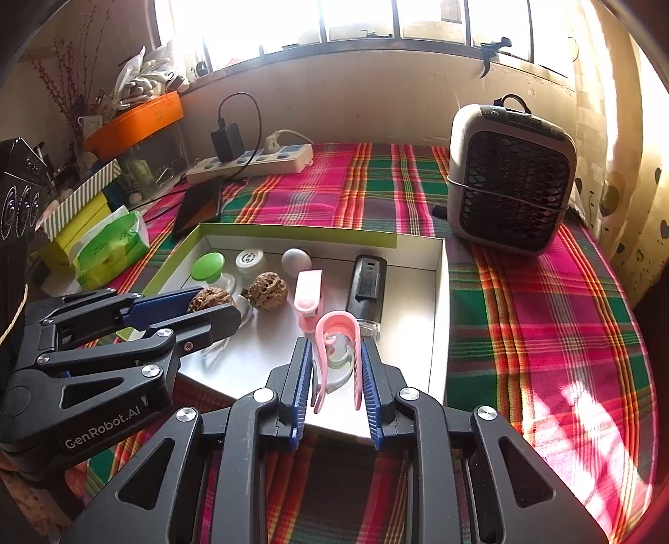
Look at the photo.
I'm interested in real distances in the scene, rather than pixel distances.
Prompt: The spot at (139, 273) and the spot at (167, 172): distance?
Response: My estimate is 36.3cm.

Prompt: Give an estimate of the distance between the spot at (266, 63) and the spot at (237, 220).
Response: About 38.0cm.

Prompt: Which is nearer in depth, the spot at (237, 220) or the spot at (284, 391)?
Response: The spot at (284, 391) is closer.

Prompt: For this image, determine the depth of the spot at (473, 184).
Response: Around 17.9cm.

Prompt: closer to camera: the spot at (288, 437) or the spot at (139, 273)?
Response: The spot at (288, 437) is closer to the camera.

